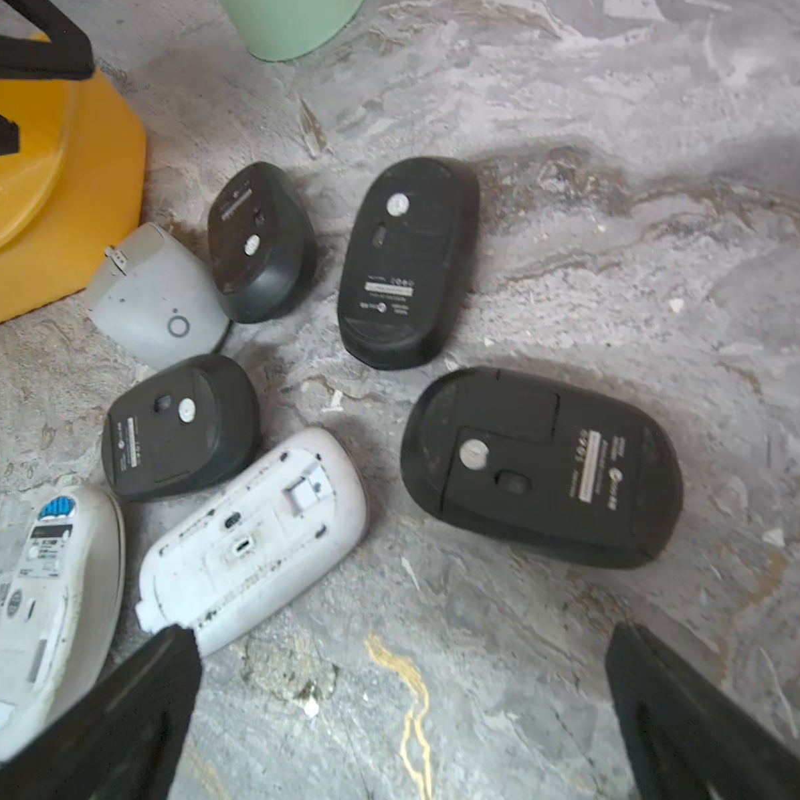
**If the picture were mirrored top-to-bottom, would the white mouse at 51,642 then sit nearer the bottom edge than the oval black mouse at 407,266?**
No.

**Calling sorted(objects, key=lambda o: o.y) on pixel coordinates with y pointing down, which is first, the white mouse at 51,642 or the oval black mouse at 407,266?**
The oval black mouse.

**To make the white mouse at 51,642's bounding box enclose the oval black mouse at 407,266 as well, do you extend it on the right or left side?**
Right.

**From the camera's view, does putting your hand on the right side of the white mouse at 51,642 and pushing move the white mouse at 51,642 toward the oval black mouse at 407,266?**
No.

